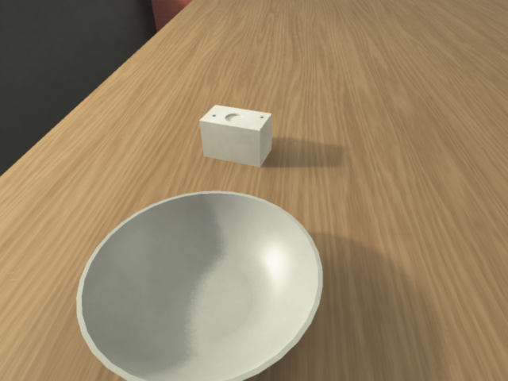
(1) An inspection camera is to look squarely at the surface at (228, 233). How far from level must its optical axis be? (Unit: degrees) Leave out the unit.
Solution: 50
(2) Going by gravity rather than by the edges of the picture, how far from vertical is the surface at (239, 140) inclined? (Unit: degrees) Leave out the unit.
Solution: 0
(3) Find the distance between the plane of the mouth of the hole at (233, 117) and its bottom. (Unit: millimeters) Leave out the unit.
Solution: 3
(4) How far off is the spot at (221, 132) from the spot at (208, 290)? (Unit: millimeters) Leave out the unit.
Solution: 182
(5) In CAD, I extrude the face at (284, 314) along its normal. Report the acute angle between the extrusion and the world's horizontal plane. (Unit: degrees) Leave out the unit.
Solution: 48
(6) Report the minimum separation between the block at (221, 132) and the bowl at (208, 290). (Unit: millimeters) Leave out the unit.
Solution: 96
